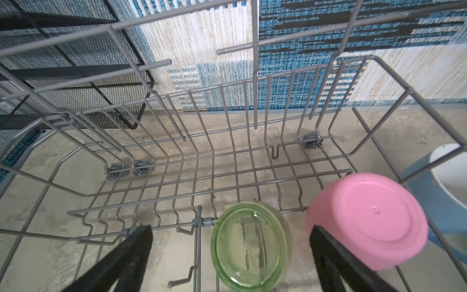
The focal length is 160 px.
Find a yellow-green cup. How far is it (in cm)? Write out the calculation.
Pixel: (250, 242)
Endpoints: (211, 246), (291, 246)
Apparent size = 291 - 211 = 80 px
Actual size ≈ 6.6 cm
Distance from the camera = focal length × actual size / apparent size = 160 × 6.6 / 80 = 13.2 cm
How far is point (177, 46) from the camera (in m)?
0.32
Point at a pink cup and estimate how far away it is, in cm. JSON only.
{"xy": [368, 219], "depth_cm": 12.1}
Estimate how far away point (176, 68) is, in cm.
35.7
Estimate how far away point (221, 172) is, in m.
0.32
